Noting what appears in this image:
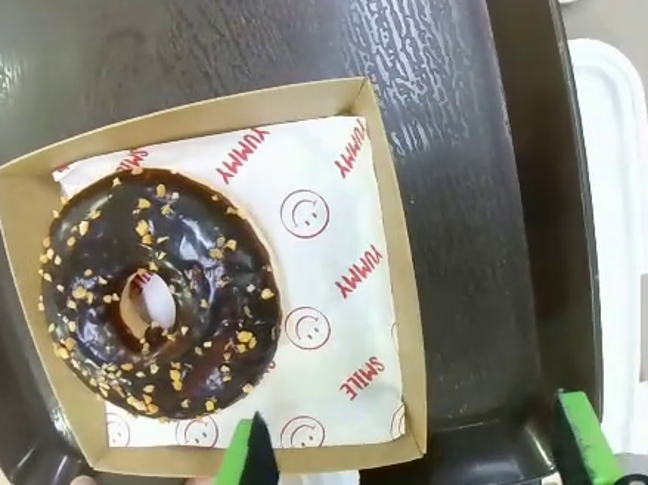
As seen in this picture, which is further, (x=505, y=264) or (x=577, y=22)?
(x=577, y=22)

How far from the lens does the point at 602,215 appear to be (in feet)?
1.22

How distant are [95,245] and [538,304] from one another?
17.4 centimetres

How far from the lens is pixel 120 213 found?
0.17 m

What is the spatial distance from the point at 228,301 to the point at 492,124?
0.404 ft

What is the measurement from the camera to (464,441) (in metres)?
0.23

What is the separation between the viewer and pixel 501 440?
224mm

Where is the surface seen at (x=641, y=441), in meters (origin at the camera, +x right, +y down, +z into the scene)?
(0.278, 0.175, 0.391)

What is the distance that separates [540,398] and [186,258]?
6.47 inches

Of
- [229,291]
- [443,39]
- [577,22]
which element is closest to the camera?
[229,291]

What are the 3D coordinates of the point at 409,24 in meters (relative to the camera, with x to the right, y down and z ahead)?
(0.033, -0.088, 0.200)

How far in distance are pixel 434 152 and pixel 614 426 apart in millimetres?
351

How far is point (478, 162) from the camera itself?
0.21 meters

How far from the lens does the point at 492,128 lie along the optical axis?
20.4 centimetres

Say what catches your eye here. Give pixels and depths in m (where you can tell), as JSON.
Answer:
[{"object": "tray", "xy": [483, 126], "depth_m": 0.204}, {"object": "chocolate donut", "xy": [158, 292]}]

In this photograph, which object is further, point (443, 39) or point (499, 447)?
point (499, 447)

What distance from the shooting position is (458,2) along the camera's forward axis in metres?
0.20

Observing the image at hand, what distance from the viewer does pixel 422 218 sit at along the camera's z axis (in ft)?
0.70
